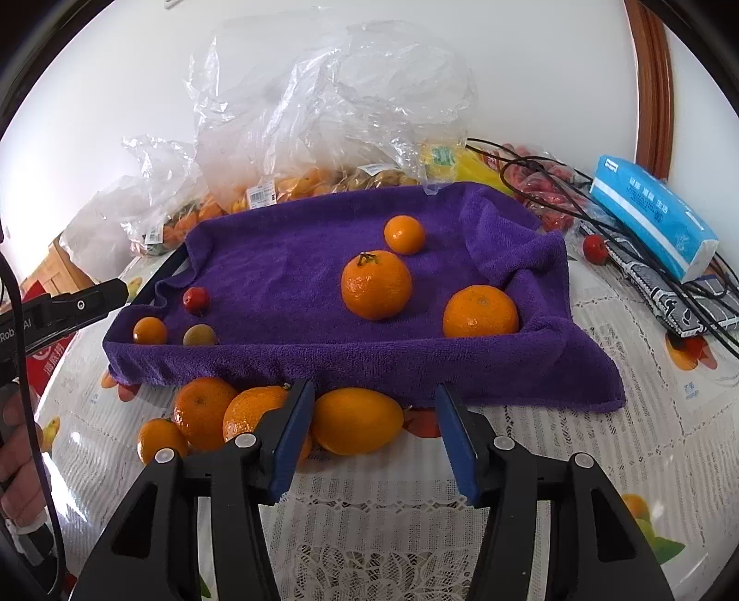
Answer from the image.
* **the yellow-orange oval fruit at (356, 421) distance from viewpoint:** 115 millimetres.
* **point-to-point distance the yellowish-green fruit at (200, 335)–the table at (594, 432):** 248 millimetres.
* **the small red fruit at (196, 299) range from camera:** 206 millimetres.
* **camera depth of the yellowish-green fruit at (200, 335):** 169 millimetres.
